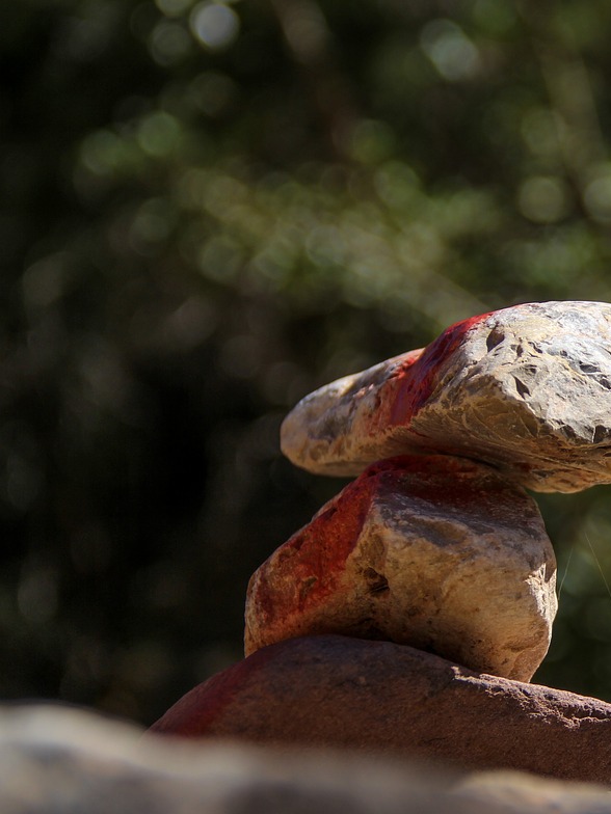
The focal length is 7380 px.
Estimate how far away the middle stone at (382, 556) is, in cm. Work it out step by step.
Endpoints: (250, 578), (556, 576)
Real span ≈ 12.2 cm
Span in the image = √((556 − 250)² + (578 − 576)²) = 306 px
Depth = focal length × real span ÷ span in the image = 7380 × 12.2 ÷ 306 = 294.2 cm
